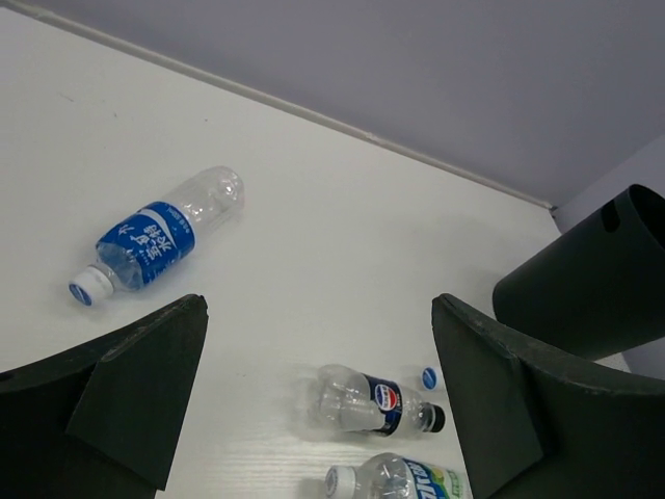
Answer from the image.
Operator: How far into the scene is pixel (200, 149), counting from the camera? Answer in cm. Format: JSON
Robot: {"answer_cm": 54.8}
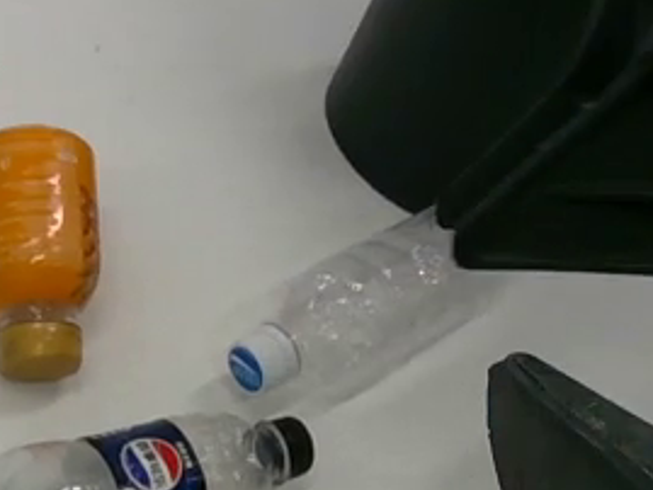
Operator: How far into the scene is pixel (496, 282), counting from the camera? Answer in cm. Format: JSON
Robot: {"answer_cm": 64.3}
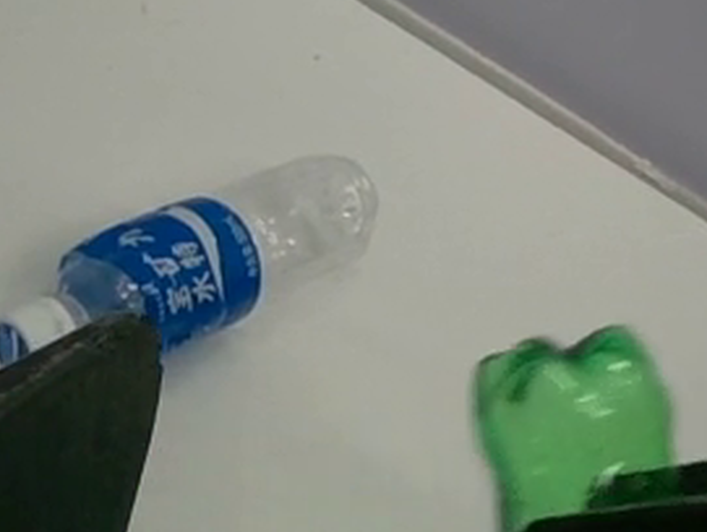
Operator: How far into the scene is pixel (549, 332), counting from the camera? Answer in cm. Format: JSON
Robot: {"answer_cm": 65.1}
